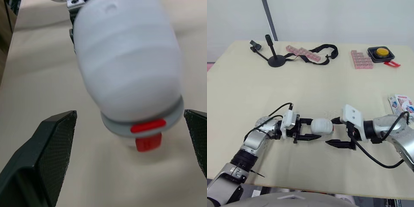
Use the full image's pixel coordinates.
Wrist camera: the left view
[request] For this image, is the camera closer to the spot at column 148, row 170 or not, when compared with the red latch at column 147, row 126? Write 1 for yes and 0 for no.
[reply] 0
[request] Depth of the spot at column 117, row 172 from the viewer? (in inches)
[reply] approx. 4.7 in
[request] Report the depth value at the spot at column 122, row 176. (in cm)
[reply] approx. 11.7 cm
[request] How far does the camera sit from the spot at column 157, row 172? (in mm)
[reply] approx. 111 mm
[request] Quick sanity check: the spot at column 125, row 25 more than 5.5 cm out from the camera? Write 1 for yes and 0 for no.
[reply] 1
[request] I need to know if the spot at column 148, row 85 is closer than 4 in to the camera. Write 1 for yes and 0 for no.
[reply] 1
